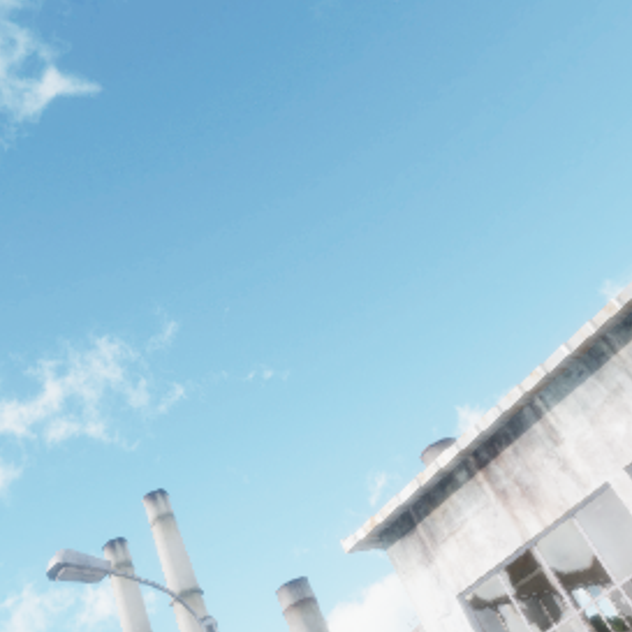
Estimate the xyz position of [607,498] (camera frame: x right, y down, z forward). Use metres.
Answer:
(5.90, 3.70, 15.04)

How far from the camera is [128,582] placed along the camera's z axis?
195 ft

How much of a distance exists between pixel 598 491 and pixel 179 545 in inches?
1892

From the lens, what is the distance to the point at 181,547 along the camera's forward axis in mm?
55822

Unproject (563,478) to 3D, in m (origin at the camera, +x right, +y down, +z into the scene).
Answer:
(4.25, 2.78, 12.72)

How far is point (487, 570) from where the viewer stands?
13512 millimetres

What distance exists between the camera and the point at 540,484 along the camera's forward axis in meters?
13.0

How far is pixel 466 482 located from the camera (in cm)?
1409

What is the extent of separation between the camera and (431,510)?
47.8 ft

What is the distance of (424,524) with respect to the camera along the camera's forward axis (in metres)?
14.6

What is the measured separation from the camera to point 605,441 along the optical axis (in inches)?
485

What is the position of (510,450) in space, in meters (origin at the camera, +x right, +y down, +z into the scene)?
(3.55, 2.45, 13.53)

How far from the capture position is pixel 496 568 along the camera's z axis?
13558mm
